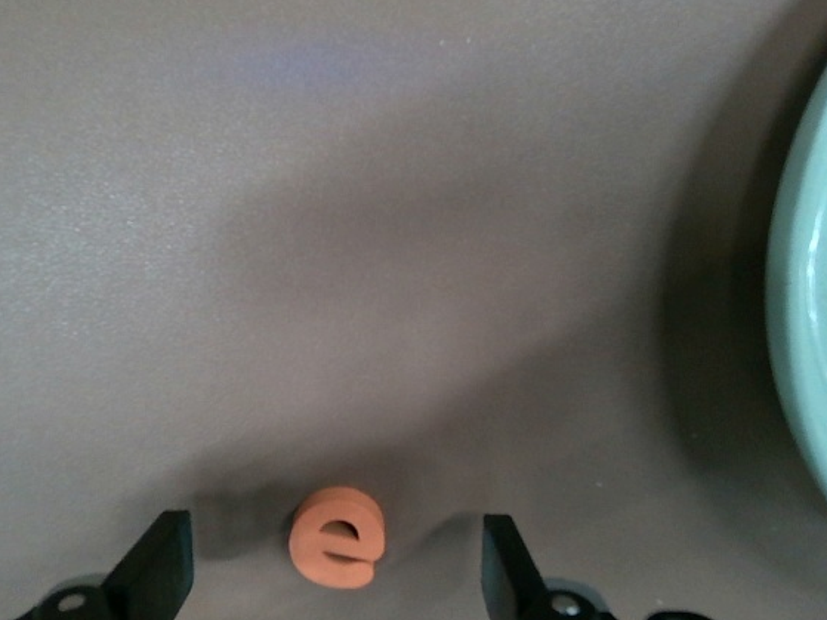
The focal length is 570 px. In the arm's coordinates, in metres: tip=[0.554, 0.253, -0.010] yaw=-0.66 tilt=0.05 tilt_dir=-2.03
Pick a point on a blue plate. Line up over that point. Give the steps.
Blue plate: at (808, 259)
Where the gripper would land: (341, 533)
Gap right in the image ≈ 0.101 m
Gap up in the image ≈ 0.078 m
Image right, in the arm's axes = (cos(yaw), sin(yaw)) = (cos(-0.66), sin(-0.66)) = (0.790, -0.613)
Image up, in the arm's axes = (-sin(yaw), cos(yaw)) = (0.613, 0.790)
Move = gap right * image right + gap up * image up = 0.101 * (0.790, -0.613) + 0.078 * (0.613, 0.790) = (0.128, 0.000) m
New position = tip + move = (0.554, 0.253) + (0.128, 0.000) = (0.682, 0.253) m
Length of the move = sqrt(0.128^2 + 0.000^2) = 0.128 m
Lined up already (within 0.02 m)? 0.128 >= 0.02, so no
